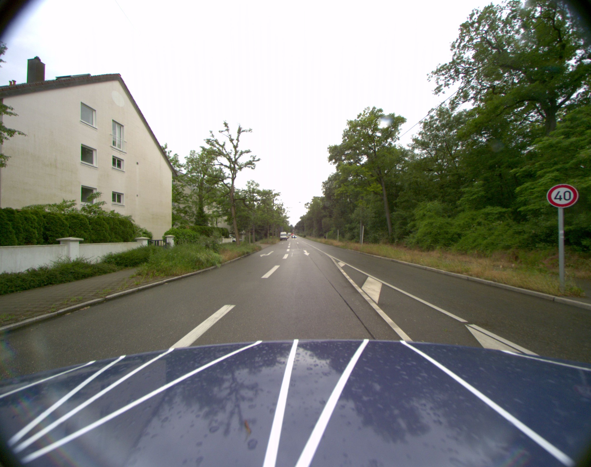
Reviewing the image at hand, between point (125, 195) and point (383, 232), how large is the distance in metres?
27.7

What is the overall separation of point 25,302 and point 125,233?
20.5ft

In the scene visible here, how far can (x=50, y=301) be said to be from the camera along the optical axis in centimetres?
523

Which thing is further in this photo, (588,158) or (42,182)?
(42,182)

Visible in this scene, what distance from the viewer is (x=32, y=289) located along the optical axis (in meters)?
5.98

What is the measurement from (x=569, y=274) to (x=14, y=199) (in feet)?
82.6

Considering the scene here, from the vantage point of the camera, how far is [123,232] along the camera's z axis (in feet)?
35.2

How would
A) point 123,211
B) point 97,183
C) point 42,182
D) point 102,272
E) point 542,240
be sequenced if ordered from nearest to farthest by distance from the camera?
1. point 102,272
2. point 542,240
3. point 42,182
4. point 97,183
5. point 123,211

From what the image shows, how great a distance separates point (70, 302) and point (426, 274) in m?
12.5

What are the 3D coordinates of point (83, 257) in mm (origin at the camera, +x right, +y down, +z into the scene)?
(-8727, 887, 8499)

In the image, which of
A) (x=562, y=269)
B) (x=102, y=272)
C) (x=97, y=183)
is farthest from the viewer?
(x=97, y=183)

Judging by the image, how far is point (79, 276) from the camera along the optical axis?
23.9 ft

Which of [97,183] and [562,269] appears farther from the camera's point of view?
[97,183]

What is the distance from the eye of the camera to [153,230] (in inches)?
750

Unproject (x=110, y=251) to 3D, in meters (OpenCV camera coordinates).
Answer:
(-8.78, 0.74, 9.80)

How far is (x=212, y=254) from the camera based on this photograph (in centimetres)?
1128

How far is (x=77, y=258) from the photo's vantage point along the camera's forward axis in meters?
8.20

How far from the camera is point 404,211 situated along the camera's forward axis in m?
23.8

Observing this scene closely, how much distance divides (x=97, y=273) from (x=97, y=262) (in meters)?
1.47

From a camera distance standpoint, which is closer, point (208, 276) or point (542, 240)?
point (208, 276)

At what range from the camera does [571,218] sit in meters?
9.28

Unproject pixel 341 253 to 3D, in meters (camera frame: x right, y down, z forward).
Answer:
(3.87, 1.55, 17.71)

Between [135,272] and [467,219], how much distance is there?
22110 millimetres
